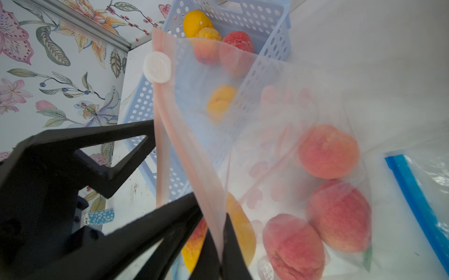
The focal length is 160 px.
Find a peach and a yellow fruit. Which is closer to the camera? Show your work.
Peach: pixel (339, 208), depth ~ 17.1 cm
Yellow fruit: pixel (197, 20), depth ~ 30.9 cm
Comparison: 17.1 < 30.9
Closer: peach
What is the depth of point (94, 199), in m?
0.58
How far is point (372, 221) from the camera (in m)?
0.18
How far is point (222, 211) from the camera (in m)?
0.08
